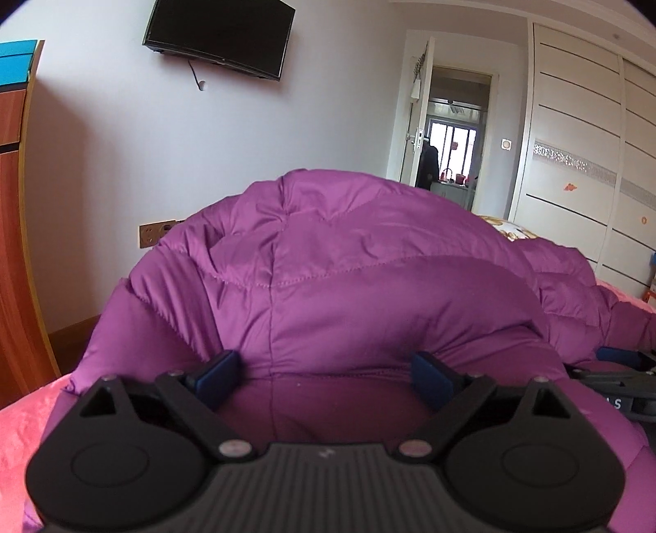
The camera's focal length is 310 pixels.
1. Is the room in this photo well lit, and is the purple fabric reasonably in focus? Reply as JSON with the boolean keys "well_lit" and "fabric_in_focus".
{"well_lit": true, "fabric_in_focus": true}
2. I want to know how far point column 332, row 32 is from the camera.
~138 cm
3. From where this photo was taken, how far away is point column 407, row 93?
~228 cm
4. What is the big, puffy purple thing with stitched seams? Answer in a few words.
A quilted padded jacket or comforter
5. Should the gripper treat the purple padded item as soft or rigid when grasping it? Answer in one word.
Soft
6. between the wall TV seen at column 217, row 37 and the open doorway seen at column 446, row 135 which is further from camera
the open doorway
